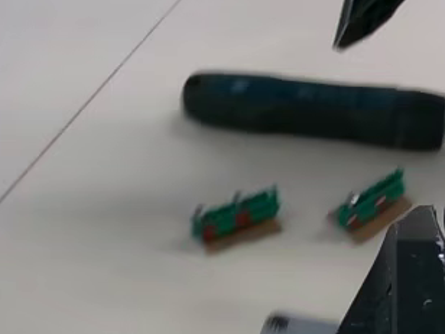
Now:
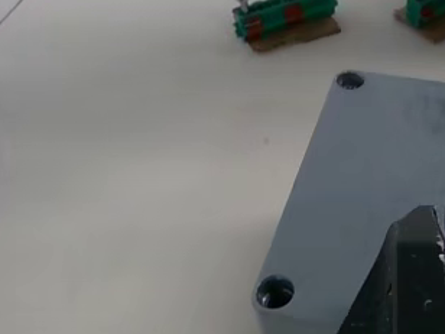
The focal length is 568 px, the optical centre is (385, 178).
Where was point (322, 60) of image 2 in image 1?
[266, 259]
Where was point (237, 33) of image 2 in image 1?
[194, 236]
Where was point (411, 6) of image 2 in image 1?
[340, 214]
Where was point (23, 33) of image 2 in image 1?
[7, 229]
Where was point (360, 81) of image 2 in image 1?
[285, 321]
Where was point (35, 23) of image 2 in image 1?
[18, 218]
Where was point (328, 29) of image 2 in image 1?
[272, 229]
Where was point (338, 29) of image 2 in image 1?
[280, 229]
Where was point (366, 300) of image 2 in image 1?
on the gripper
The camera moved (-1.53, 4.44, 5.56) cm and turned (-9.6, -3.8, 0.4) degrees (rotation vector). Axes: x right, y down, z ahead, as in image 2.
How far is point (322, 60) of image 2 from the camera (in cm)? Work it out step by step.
In image 1: (266, 259)
Lens distortion: small
With the camera's turn undone = (266, 259) rotated by (9.6, 3.8, -0.4) degrees = (306, 164)
Shift in y = 164 - 60 = 104 px
Pixels from centre = 164 - 178 = -14 px
Depth = (focal length * move down - pixels from centre * move ahead) / shift = (568 * 4.44 - (-14) * 5.56) / 104 = (2521.92 - (-77.84)) / 104 = 2599.76 / 104 = 25.0 cm
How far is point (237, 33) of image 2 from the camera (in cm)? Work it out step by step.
In image 1: (194, 236)
Lens distortion: small
With the camera's turn undone = (194, 236) rotated by (9.6, 3.8, -0.4) degrees = (236, 142)
Shift in y = 142 - 33 = 109 px
Pixels from centre = 142 - 178 = -36 px
Depth = (focal length * move down - pixels from centre * move ahead) / shift = (568 * 4.44 - (-36) * 5.56) / 109 = (2521.92 - (-200.16)) / 109 = 2722.08 / 109 = 25.0 cm
